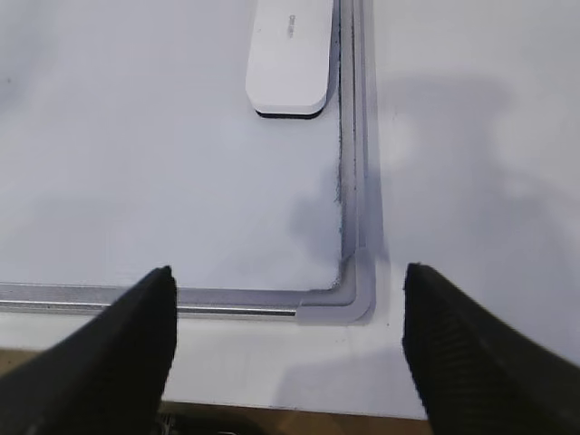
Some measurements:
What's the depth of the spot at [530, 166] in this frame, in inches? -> Maybe 12.6 inches.
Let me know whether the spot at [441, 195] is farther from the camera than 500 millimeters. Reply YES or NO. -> NO
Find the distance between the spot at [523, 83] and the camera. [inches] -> Maybe 13.8 inches.
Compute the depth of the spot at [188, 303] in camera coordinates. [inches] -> It's about 11.2 inches away.
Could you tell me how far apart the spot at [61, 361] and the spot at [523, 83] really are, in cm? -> About 37.1 centimeters, straight-line.
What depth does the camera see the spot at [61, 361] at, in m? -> Looks like 0.077 meters.
